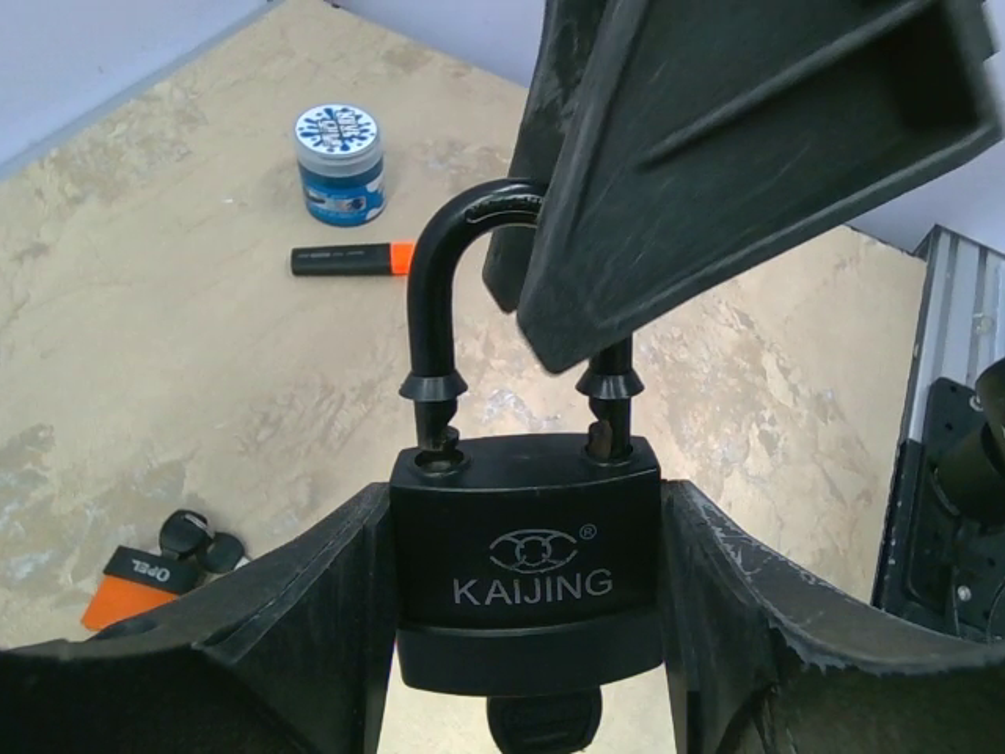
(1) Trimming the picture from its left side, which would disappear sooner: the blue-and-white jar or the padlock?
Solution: the blue-and-white jar
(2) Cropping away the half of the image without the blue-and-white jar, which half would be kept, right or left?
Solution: left
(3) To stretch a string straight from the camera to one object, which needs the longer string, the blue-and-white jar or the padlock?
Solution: the blue-and-white jar
